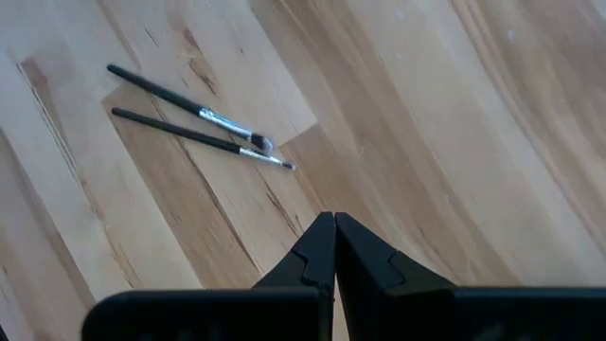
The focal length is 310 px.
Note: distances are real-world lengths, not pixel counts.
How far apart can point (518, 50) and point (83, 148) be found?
30.5cm

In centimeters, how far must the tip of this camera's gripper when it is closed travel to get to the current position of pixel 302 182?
9.8

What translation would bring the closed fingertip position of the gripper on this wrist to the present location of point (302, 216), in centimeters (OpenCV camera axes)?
(-1.4, 1.2, 9.7)

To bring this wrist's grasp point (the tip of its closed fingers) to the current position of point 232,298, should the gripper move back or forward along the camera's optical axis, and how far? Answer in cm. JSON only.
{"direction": "back", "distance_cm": 7.5}

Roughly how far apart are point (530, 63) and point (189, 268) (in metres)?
0.258

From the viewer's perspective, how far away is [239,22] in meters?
0.207

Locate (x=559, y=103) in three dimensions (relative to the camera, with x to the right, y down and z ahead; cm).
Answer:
(14.5, -3.9, 17.6)

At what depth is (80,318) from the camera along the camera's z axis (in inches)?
9.55

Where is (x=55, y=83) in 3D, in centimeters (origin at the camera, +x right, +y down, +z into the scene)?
(-19.6, -6.8, 23.5)

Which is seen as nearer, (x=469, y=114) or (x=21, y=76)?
(x=469, y=114)

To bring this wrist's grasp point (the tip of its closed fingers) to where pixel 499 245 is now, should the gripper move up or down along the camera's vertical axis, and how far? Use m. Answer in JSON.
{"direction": "down", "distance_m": 0.027}

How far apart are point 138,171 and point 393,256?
0.699ft

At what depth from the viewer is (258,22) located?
204mm

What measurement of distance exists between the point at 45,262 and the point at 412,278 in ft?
0.988

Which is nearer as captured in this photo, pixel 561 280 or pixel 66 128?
pixel 561 280

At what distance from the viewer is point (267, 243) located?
212mm

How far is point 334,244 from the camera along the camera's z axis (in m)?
0.079

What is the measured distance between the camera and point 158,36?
218mm

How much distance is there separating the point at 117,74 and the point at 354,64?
0.171 meters

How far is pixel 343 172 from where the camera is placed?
200 mm

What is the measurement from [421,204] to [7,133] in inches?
12.69

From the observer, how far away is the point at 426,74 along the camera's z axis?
0.188 m

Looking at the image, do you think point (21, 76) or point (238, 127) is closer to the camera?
point (238, 127)

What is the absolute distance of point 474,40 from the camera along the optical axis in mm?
182

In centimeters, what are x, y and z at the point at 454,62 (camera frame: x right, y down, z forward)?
(8.8, -6.5, 18.5)
